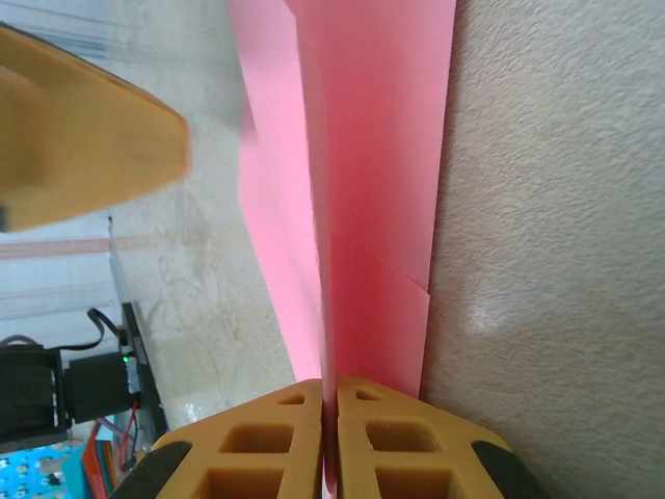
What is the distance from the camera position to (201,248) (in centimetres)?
21.4

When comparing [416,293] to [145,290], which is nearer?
[416,293]

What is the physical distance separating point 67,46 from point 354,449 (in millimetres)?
635

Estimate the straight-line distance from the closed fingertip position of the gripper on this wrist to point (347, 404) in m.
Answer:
0.019

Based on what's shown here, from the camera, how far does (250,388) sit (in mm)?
169

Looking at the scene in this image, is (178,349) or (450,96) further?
(178,349)

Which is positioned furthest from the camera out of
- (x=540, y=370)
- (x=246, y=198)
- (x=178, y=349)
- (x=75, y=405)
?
(x=75, y=405)

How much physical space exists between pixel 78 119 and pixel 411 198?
0.092m

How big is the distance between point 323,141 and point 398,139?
0.084ft

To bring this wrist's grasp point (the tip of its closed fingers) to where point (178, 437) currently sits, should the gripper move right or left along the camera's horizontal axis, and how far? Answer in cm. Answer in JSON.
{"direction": "left", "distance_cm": 2.5}

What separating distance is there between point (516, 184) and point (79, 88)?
0.360 ft

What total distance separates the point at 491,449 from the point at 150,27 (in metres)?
0.314

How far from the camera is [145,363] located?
418mm

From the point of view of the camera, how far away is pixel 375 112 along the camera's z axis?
0.087 m

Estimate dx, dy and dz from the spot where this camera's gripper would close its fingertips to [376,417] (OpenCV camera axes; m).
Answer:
(0.007, -0.004, -0.022)

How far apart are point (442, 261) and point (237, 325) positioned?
120 mm

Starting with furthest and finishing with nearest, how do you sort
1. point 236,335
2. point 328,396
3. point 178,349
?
point 178,349
point 236,335
point 328,396

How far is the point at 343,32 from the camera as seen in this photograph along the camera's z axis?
3.65 inches

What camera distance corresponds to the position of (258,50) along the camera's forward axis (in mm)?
134

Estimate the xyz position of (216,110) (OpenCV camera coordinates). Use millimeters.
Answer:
(-49, -59, 175)

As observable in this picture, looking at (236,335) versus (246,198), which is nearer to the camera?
(246,198)

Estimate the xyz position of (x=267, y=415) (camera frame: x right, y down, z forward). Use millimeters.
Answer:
(-11, 30, 72)

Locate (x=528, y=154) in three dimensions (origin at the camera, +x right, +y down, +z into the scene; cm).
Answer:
(3.0, -1.4, 6.1)

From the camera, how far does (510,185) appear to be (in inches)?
2.51

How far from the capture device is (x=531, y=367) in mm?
63

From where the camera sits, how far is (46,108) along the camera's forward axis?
0.352 ft

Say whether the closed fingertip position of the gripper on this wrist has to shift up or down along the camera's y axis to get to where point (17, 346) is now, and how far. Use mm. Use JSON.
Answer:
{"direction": "down", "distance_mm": 59}
